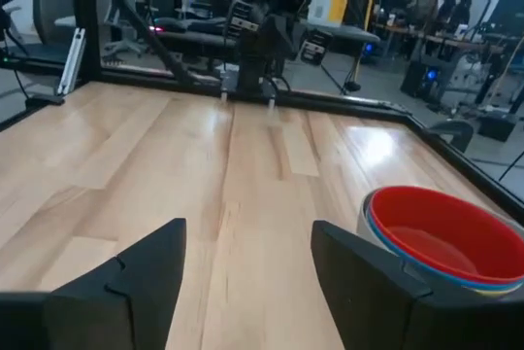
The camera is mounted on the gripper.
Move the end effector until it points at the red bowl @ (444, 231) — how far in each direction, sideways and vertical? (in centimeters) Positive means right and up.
(20.5, -10.2)
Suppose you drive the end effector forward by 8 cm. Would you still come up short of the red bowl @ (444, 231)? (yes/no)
Yes.
